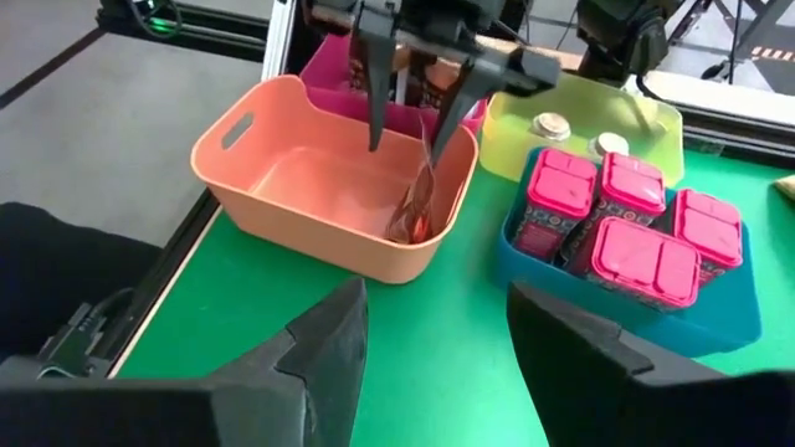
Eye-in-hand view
how far to the orange bin at pixel [267, 204] from the fingertips
Give it in mm. Leave out the unit. 209
In the left-right direction, how far is the yellow-green bin at pixel [660, 118] from the fingers (mm)? Leave out the unit. Count right as positive. 262
Test item: indicate whether the blue bin at pixel [733, 325] is located left or right of the gripper. right
